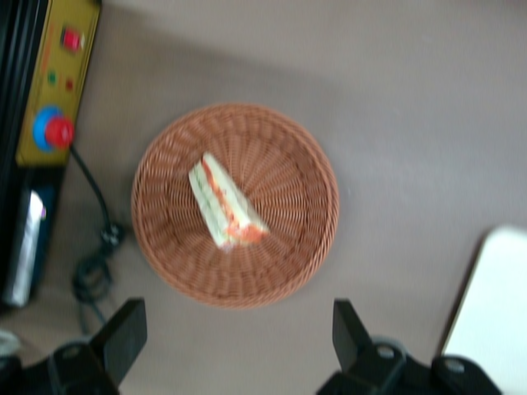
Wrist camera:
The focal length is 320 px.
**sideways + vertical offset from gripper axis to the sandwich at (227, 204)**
3.3 cm left / 1.0 cm up.

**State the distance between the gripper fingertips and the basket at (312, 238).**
31.7 cm.

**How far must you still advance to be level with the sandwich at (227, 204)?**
23.6 cm.

